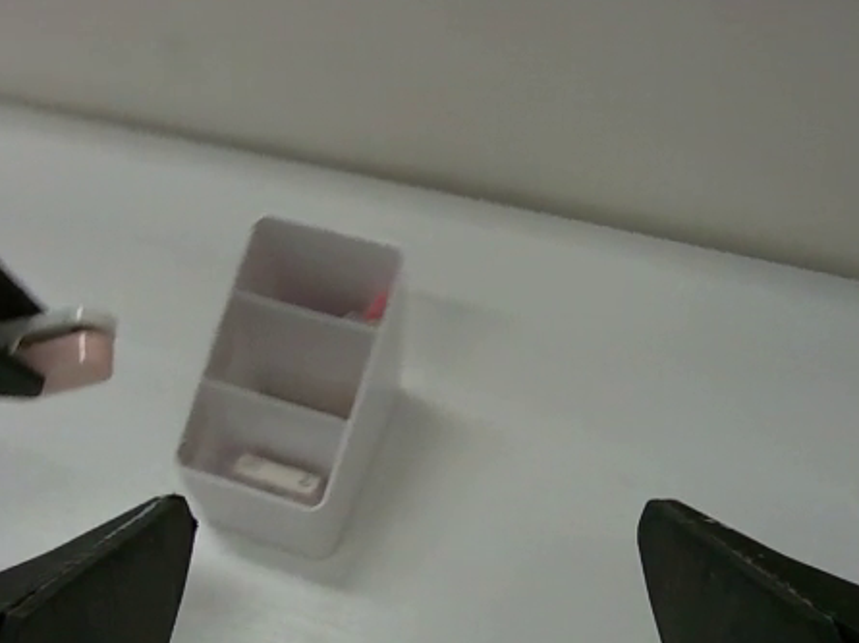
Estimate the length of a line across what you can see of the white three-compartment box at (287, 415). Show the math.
Real size ≈ 18.9 cm
Opposite edges: (246, 533), (350, 236)
Size in pixels = √((350 − 246)² + (533 − 236)²) = 315 px
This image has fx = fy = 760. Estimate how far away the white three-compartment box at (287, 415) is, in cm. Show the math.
Depth = focal length × real size / size in pixels = 760 × 18.9 / 315 = 45.6 cm
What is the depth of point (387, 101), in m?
0.616
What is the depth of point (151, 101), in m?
0.689
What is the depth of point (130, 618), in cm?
12.1
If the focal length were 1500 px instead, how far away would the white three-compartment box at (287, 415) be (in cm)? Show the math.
Depth = focal length × real size / size in pixels = 1500 × 18.9 / 315 = 90.0 cm
